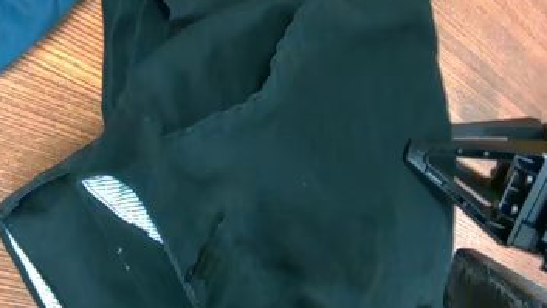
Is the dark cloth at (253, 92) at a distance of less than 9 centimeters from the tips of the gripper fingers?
no

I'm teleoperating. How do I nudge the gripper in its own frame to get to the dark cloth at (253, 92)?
right by 2.6 centimeters / down by 4.8 centimeters / forward by 18.0 centimeters

